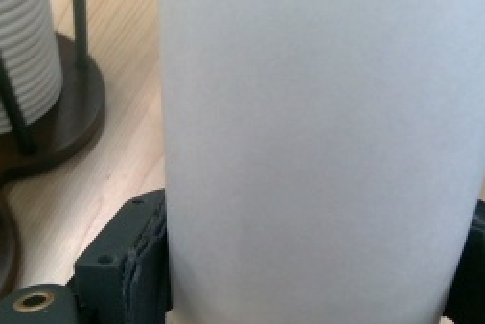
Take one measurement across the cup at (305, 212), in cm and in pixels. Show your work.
Physical size ≈ 5.4 cm
Opposite edges: (167, 212), (472, 212)
Apparent size = 472 - 167 = 305 px
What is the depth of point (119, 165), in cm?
22.2
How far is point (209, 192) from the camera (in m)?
0.067
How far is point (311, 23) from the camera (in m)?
0.050
